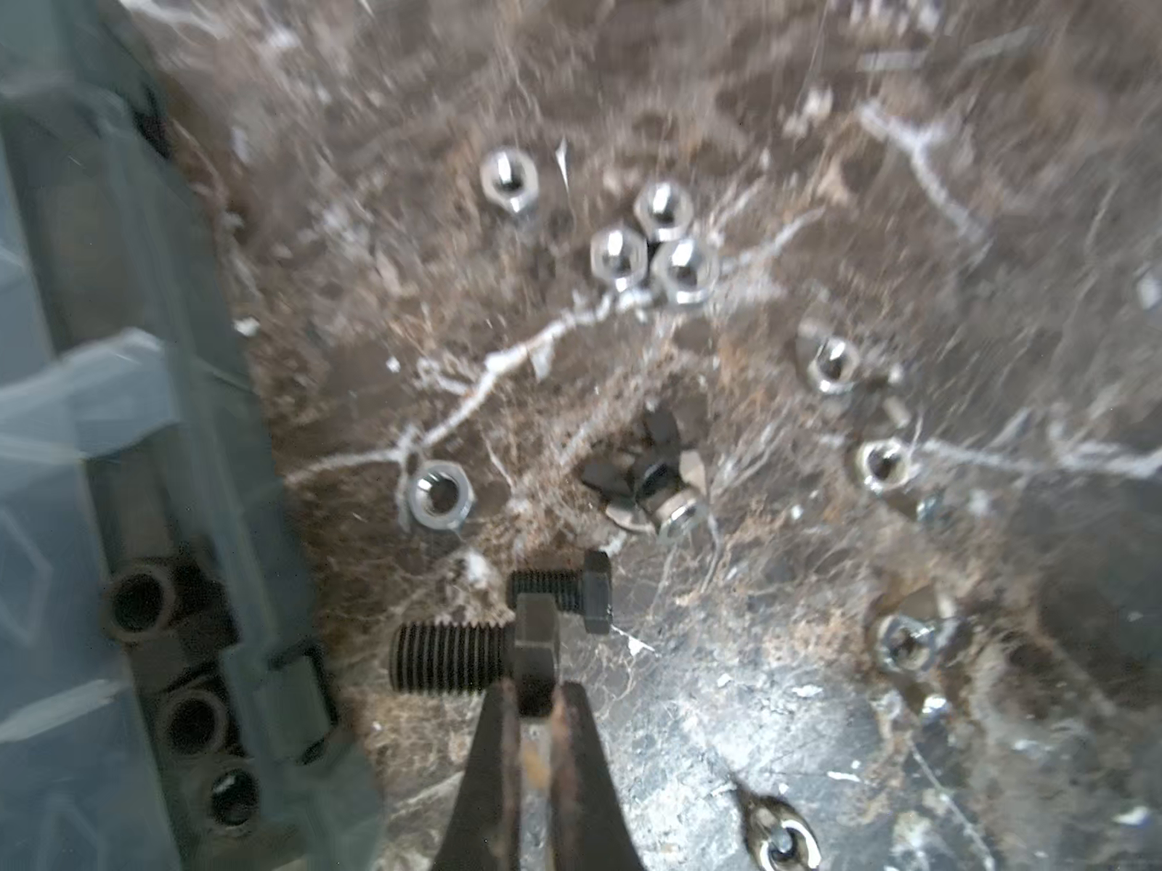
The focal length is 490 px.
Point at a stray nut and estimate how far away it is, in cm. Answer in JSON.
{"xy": [619, 246], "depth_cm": 18.5}
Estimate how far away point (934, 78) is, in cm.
20.7
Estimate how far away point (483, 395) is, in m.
0.181
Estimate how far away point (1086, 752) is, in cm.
16.7
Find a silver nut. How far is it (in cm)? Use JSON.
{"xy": [662, 201], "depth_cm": 18.7}
